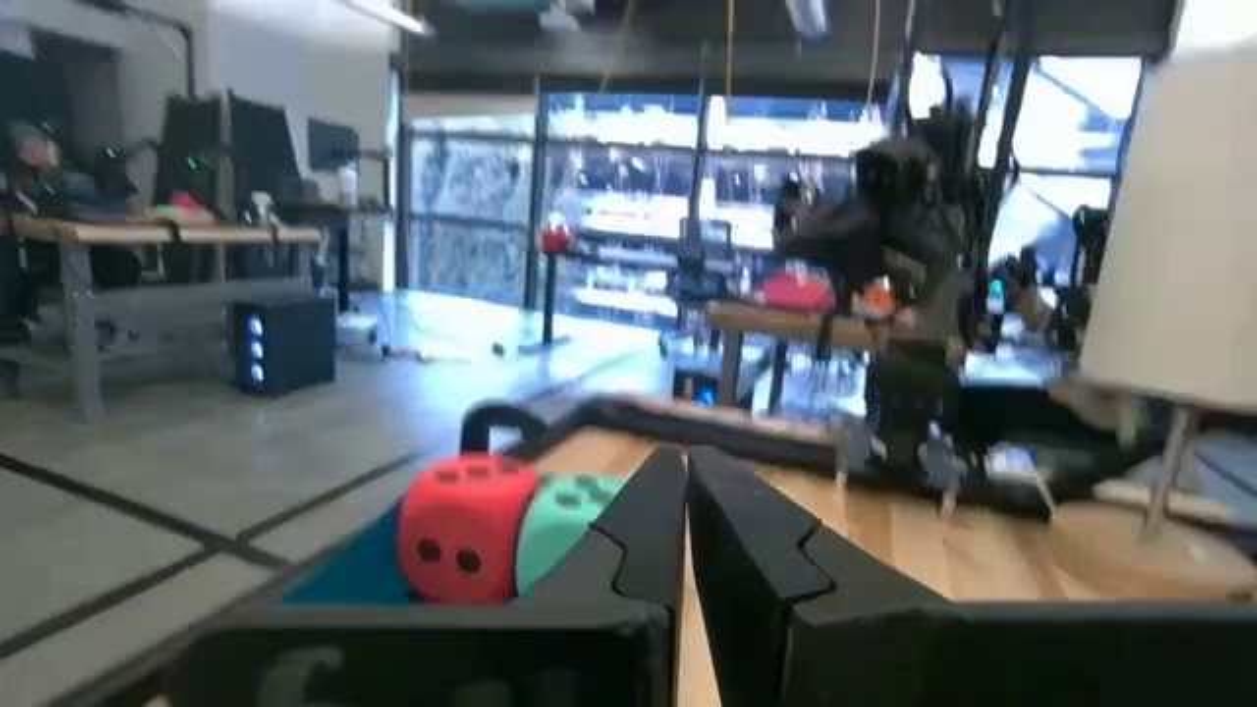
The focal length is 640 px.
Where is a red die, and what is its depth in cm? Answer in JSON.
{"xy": [464, 503], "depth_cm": 39.5}
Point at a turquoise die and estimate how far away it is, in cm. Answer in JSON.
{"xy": [574, 497], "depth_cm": 41.0}
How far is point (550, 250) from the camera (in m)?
4.984
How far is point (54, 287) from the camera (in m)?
2.868
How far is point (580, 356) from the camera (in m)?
4.766
